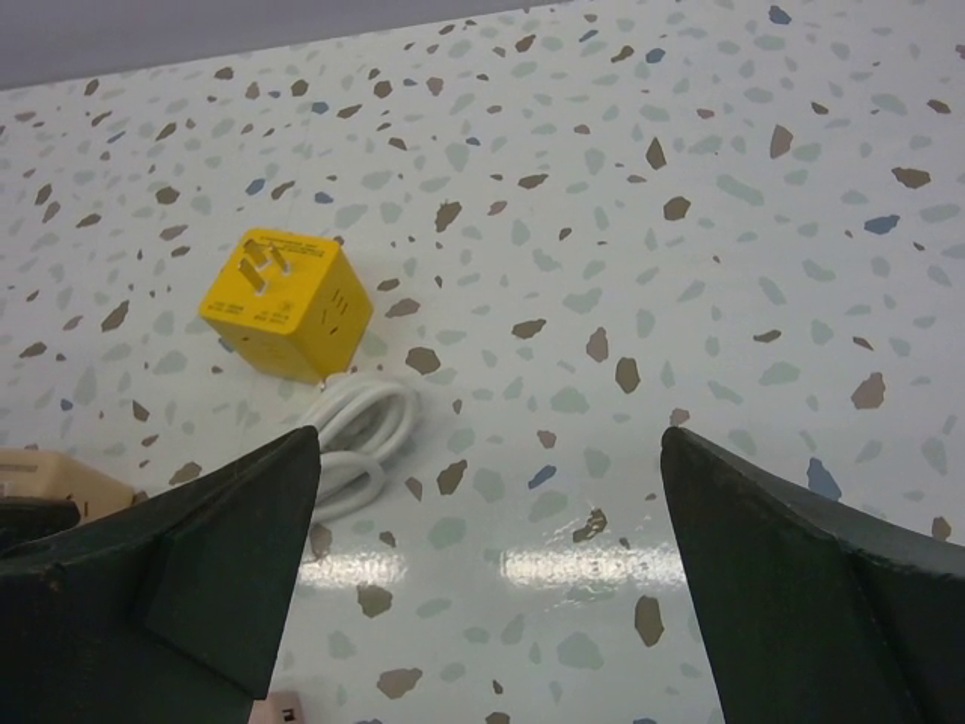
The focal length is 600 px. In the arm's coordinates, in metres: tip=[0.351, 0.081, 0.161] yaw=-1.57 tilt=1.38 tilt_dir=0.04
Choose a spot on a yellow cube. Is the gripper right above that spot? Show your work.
Yellow cube: pixel (287, 300)
Spot straight below the gripper: (551, 557)
Error right in the picture ≈ -0.119 m
Error up in the picture ≈ 0.114 m
Picture right, in the arm's axes = (cos(yaw), sin(yaw)) = (cos(-1.57), sin(-1.57)) = (0.001, -1.000)
Picture up, in the arm's axes = (-sin(yaw), cos(yaw)) = (1.000, 0.001)
Move = error right × picture right + error up × picture up = -0.119 × (0.001, -1.000) + 0.114 × (1.000, 0.001) = (0.114, 0.119) m
New position = tip + move = (0.351, 0.081) + (0.114, 0.119) = (0.465, 0.200) m
Distance to move = √(0.114² + 0.119²) = 0.165 m
Lined up (within 0.02 m)? 0.165 ≥ 0.02, so no
